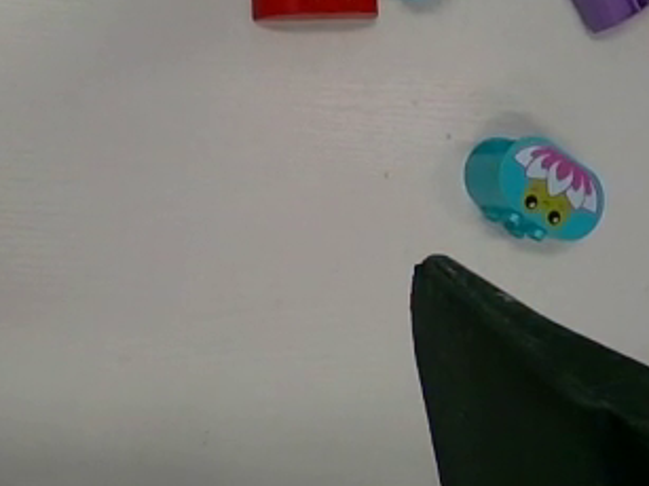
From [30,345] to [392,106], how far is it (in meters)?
0.207

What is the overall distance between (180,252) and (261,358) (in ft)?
0.214

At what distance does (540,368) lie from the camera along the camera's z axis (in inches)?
3.82

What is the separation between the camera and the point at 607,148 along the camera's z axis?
463mm

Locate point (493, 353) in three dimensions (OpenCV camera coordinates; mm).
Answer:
(21, 14, 110)

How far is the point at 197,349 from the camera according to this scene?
390 mm

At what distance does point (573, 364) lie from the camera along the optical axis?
3.89 inches

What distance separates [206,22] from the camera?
14.73 inches

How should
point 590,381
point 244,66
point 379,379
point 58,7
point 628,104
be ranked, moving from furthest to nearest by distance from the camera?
1. point 628,104
2. point 379,379
3. point 244,66
4. point 58,7
5. point 590,381

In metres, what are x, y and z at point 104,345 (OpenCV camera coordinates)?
(-0.101, 0.047, 0.373)

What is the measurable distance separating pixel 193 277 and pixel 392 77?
0.139 metres

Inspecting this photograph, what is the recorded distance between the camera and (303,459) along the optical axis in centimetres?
41.6

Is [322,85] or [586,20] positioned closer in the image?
[322,85]

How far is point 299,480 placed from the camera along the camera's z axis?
416mm

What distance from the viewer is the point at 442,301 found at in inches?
5.25

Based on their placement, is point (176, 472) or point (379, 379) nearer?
point (176, 472)

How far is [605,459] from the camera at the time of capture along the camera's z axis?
0.267 ft

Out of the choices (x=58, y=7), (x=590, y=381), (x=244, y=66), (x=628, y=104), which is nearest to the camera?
(x=590, y=381)

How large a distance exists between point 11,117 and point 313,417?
20.3 centimetres

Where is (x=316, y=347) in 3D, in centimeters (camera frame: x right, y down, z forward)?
(-0.5, 5.0, 41.2)

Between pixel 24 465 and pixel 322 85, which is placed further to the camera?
pixel 322 85

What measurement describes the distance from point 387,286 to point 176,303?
0.107 meters

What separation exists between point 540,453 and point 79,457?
1.044ft
